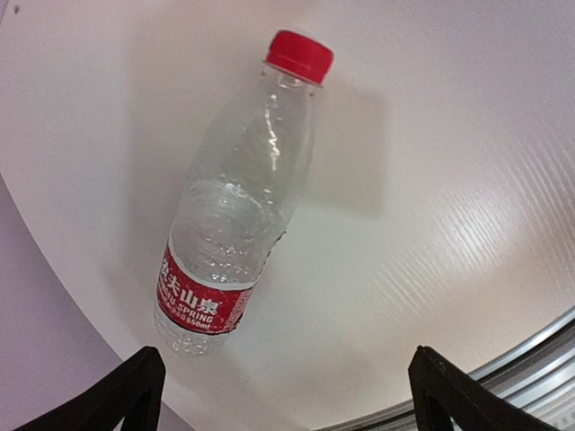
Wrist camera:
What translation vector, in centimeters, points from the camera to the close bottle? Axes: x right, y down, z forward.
(-2.0, -2.6, 17.4)
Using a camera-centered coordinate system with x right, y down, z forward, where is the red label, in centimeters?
(-5.1, 6.0, 17.7)
